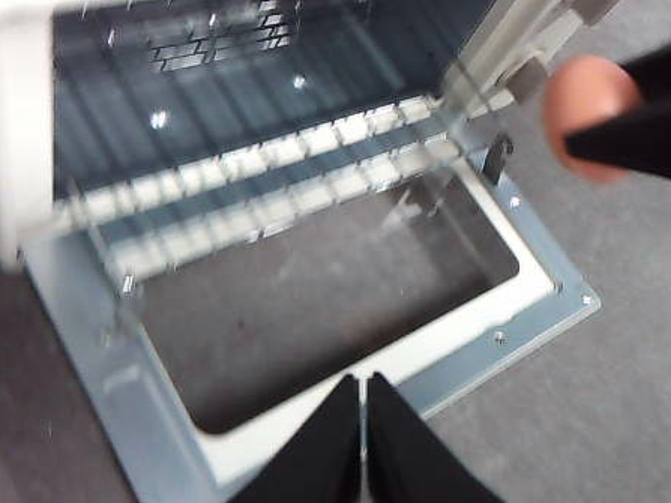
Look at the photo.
Operator: Would the spot at (466, 410) be more than 1000 millimeters from the camera in this shot? Answer yes or no.
Robot: No
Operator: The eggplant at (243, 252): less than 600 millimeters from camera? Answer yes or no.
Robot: I don't see any eggplant in this image.
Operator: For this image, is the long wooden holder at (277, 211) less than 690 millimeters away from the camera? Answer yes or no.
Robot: I can't answer that: there isn't a long wooden holder in the photo.
Operator: The spot at (41, 314) to the spot at (161, 379), how far (millimeters)?
Robot: Straight line: 83 millimeters.
Operator: Find an open door and give the pixel.
Robot: (533, 319)
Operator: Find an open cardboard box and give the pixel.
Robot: I don't see the open cardboard box anywhere in the frame.
